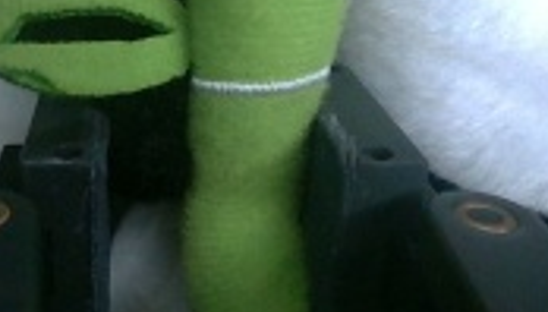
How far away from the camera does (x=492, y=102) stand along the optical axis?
3.70 inches

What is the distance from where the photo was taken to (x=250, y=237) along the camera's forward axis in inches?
3.34

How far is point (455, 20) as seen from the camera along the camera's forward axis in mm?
89

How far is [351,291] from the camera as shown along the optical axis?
0.081 meters

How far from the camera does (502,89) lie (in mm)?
94

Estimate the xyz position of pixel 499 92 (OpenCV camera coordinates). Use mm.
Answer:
(28, -8, 94)

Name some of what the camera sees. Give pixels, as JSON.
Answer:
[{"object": "leaf", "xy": [14, 29]}]

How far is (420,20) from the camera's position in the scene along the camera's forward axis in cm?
8.9

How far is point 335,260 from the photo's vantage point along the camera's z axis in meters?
0.080

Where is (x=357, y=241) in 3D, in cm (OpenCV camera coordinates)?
(0.9, 0.9, 7.9)

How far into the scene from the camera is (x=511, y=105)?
0.095 m
